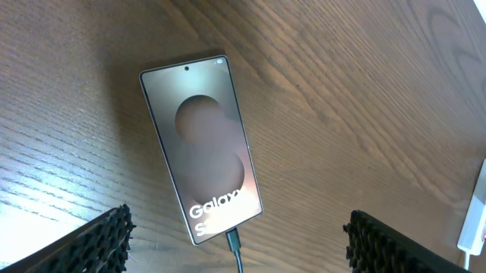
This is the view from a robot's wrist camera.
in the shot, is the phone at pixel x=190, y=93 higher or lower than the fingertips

Higher.

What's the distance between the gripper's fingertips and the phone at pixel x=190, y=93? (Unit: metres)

About 0.141 metres.

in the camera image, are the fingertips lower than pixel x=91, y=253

No.

